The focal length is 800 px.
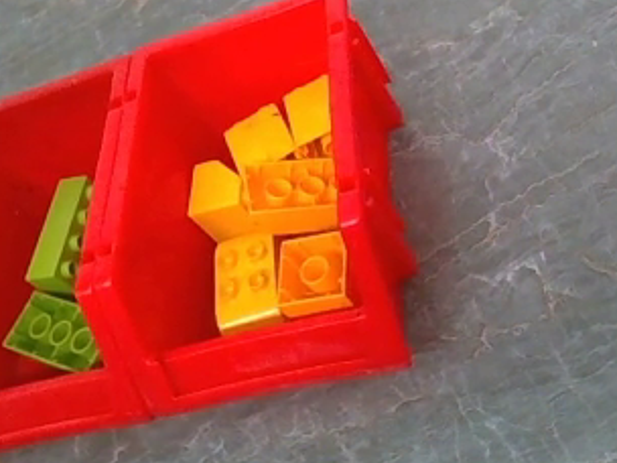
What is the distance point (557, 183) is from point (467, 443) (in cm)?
12.5

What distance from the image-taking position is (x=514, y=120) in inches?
15.28

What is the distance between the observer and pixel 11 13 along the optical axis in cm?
66.4

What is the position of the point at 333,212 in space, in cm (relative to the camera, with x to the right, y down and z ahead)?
(1.3, -1.0, 37.9)

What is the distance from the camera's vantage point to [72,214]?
1.466ft

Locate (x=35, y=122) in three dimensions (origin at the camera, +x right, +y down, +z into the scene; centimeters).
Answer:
(-14.9, -6.0, 45.1)

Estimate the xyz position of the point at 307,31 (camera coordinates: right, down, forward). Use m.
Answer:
(0.000, -0.100, 0.392)

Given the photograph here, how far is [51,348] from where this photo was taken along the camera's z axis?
428 mm

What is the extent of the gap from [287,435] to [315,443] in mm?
15

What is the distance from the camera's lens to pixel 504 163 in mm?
379

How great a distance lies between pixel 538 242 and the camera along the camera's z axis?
350 mm

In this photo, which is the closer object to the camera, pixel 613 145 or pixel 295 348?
pixel 295 348

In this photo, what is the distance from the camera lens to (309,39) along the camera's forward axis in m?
0.396

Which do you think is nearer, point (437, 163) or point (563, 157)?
point (563, 157)

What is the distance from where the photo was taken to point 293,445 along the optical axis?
358mm

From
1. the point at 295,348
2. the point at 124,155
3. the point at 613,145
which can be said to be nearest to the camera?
the point at 295,348

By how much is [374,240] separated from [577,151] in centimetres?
12.1

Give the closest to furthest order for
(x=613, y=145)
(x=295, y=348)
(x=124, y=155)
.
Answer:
(x=295, y=348) < (x=613, y=145) < (x=124, y=155)

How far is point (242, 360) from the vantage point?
34.1 cm

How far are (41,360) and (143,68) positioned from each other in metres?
0.156

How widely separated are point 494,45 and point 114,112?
20.0 centimetres

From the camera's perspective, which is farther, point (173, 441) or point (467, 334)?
point (173, 441)

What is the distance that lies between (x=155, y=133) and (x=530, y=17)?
20.7 centimetres
